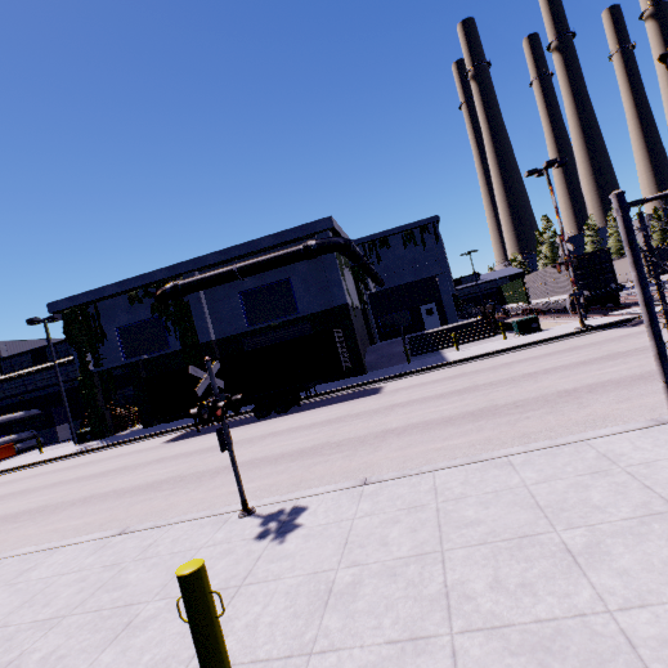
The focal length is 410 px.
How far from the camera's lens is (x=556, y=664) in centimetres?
283

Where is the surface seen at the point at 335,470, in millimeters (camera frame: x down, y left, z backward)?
(3142, -60, -9518)

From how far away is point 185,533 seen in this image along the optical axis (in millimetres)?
7409

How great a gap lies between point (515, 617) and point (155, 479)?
42.7 feet

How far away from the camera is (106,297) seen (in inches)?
1219

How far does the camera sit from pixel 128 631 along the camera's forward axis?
484cm

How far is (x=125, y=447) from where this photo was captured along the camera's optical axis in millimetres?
24887

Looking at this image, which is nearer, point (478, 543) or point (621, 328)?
point (478, 543)

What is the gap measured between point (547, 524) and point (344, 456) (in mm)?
6388

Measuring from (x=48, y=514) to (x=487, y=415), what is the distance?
13.3 meters

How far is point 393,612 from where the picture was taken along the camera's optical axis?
3.86 metres

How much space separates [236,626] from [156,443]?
20609 millimetres

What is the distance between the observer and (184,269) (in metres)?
29.0

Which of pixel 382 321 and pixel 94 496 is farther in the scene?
pixel 382 321

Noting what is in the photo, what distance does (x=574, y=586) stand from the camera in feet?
11.5

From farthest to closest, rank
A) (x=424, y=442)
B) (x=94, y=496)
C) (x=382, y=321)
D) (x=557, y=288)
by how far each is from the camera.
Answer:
(x=382, y=321), (x=557, y=288), (x=94, y=496), (x=424, y=442)

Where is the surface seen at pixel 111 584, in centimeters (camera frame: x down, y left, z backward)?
(365, 321, -618)

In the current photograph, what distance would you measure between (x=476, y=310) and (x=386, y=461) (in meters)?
28.4

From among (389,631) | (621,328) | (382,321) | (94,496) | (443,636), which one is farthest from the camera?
(382,321)

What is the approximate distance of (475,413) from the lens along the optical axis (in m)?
11.1

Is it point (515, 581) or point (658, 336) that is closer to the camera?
point (658, 336)

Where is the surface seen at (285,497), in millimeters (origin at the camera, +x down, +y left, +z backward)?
(3051, 888, -7766)

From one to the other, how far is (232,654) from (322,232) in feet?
84.2
